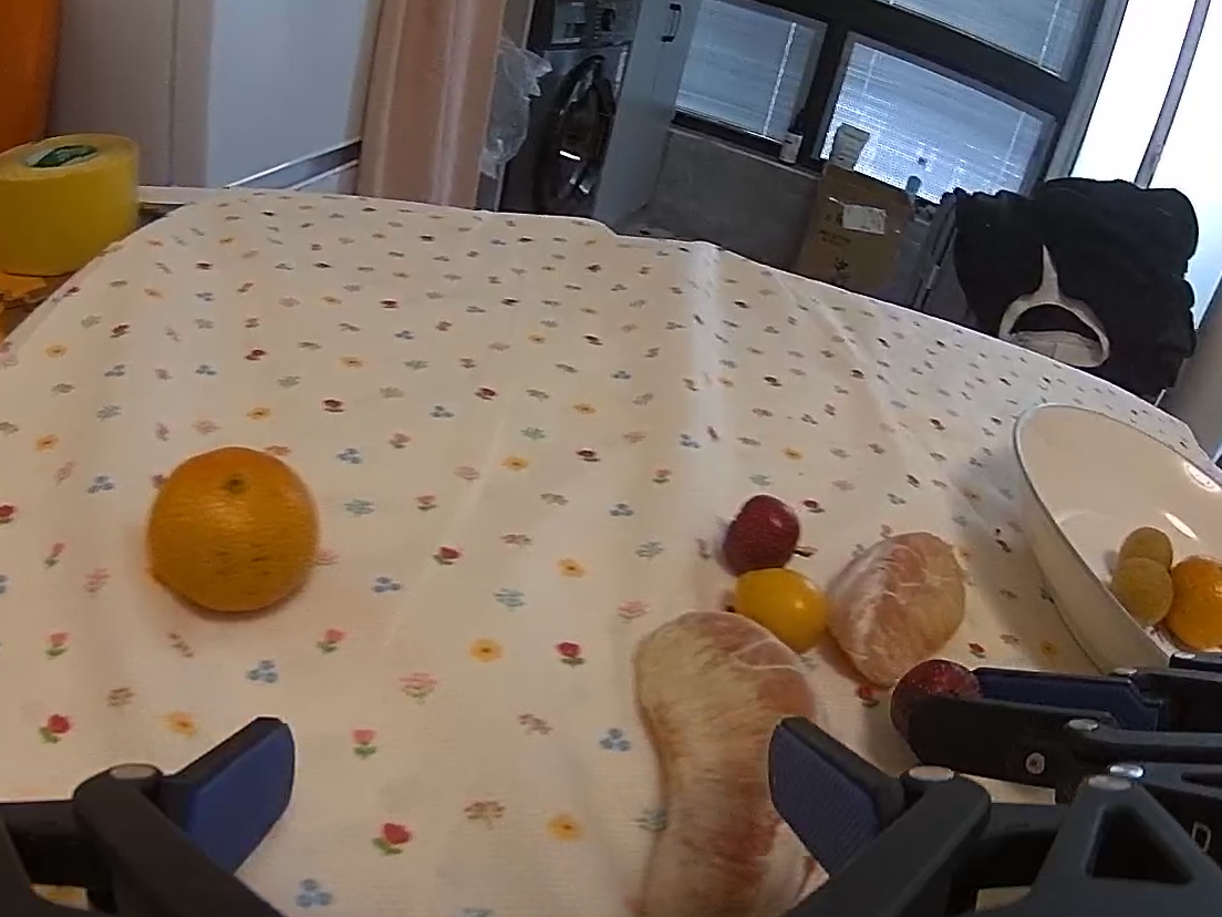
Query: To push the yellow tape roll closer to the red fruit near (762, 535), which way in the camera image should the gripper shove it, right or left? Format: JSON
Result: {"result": "right"}
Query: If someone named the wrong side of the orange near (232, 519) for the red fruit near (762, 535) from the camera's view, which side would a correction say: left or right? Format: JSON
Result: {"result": "right"}
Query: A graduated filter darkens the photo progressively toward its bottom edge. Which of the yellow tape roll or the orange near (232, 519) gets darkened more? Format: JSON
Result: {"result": "the orange"}
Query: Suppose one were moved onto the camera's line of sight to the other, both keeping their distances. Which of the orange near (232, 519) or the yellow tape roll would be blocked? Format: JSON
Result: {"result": "the yellow tape roll"}
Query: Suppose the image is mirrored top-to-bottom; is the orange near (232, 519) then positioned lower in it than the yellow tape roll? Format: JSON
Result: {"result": "no"}
